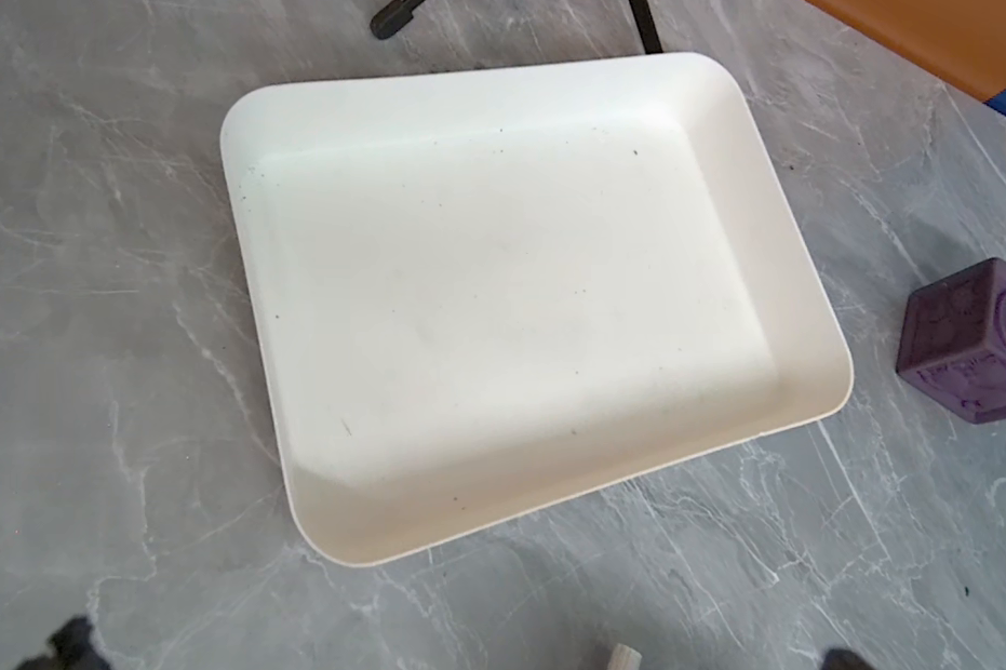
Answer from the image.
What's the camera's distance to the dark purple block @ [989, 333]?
approx. 369 mm
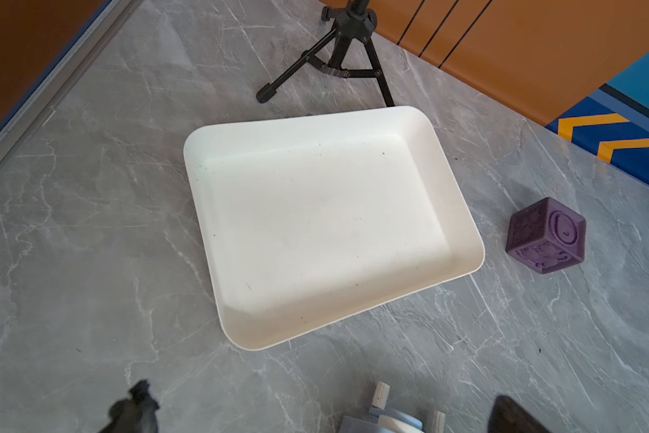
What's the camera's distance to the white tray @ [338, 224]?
approx. 361 mm
